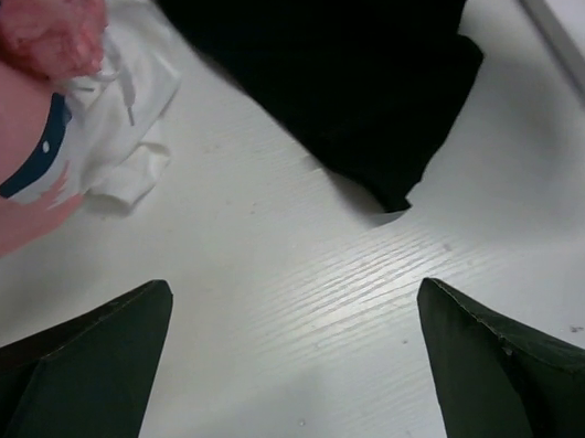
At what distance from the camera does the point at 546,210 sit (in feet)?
1.081

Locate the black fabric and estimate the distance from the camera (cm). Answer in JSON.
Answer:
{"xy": [339, 70], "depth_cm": 35.4}

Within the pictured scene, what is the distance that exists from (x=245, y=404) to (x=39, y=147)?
0.608 feet

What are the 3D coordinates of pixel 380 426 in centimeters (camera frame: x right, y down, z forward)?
(5.6, 13.1, 26.4)

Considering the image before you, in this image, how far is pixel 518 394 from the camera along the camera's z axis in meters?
0.076

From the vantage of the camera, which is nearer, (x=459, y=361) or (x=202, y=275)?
(x=459, y=361)

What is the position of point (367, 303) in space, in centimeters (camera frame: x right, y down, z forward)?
(5.1, 5.8, 29.3)

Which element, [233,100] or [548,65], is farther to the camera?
[548,65]

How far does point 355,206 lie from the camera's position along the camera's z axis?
318 mm

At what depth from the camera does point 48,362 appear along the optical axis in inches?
3.17

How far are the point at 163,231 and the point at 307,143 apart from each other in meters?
0.123

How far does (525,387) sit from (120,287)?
26.2 centimetres

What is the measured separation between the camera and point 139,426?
119mm

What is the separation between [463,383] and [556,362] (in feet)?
0.118

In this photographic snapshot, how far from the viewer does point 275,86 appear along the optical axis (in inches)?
13.60

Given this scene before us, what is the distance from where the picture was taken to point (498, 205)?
1.074ft

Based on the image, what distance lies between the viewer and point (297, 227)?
0.309m

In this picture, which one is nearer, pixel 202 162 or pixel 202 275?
pixel 202 275
